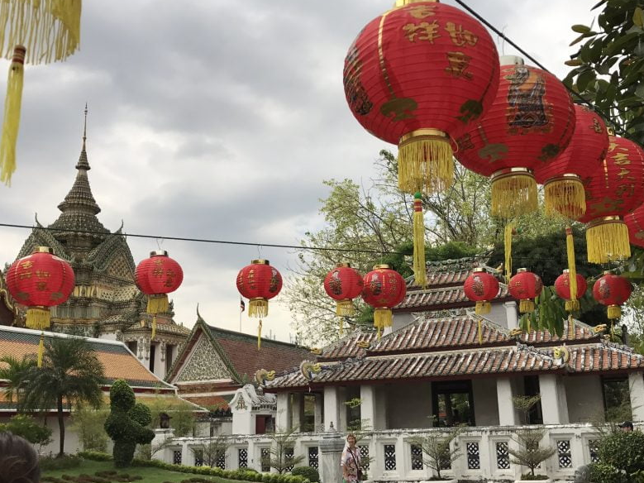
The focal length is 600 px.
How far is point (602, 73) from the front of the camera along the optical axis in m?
5.96

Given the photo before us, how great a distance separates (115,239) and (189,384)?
61.8ft

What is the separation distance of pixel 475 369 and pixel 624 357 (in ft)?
12.8

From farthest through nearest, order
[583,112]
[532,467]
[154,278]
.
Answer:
[532,467] → [154,278] → [583,112]

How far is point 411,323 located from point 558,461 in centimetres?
731

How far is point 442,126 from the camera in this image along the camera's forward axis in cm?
339

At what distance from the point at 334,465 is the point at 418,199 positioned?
11.4 m

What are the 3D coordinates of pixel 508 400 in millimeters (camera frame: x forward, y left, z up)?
(15721, -4996, -4272)

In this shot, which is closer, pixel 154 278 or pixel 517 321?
pixel 154 278

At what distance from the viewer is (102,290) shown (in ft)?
132

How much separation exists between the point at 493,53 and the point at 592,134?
129 centimetres

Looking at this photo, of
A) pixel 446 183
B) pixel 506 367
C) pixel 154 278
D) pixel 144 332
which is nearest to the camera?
pixel 446 183

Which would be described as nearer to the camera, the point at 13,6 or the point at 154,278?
the point at 13,6

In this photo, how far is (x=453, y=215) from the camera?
27.6m

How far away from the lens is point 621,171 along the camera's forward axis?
4540 millimetres

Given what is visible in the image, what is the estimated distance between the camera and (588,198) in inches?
181

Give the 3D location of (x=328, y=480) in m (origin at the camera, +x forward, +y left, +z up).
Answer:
(14.46, -0.16, -5.85)

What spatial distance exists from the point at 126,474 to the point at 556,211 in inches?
572

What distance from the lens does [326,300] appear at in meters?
27.3

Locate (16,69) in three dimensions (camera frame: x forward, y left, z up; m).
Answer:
(2.24, 1.08, 0.61)

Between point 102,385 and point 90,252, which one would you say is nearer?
point 102,385

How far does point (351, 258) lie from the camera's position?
26.8 m

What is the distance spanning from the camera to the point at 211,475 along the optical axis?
16.0 m
